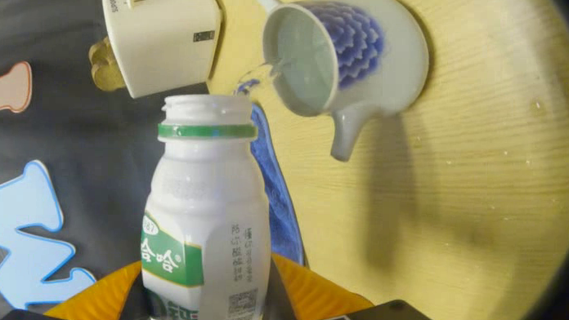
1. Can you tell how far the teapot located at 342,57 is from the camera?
Roughly 11.8 centimeters.
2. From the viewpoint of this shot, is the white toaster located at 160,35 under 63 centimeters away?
Yes.
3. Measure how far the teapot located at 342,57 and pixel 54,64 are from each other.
Roughly 58.0 centimeters.
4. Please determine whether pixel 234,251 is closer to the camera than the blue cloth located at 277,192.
Yes.
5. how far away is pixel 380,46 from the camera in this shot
Roughly 12.4 centimeters.
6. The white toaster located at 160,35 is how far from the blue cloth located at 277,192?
Roughly 32.5 centimeters.
